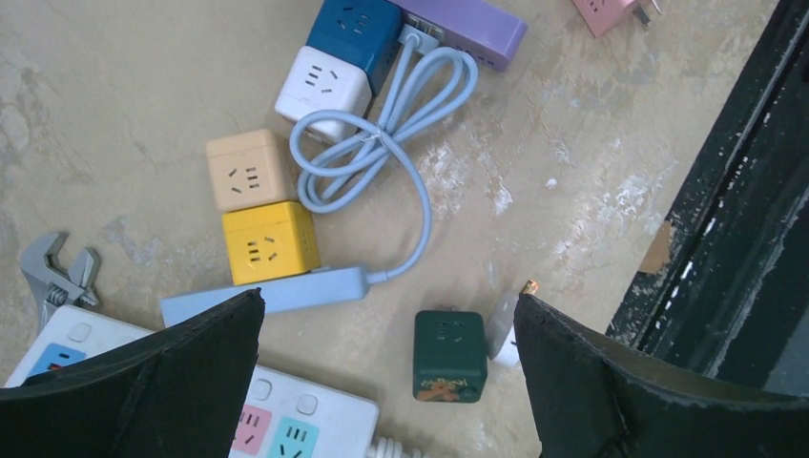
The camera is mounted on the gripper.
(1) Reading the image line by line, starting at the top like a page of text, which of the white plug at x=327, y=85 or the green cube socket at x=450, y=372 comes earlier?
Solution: the white plug
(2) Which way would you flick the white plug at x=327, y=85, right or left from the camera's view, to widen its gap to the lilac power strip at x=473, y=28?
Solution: left
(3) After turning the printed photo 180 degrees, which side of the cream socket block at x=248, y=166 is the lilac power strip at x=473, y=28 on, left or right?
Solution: left
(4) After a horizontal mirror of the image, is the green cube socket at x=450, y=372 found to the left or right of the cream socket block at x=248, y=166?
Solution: left
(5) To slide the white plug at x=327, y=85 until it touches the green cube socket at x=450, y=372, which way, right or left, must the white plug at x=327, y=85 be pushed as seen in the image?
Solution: right
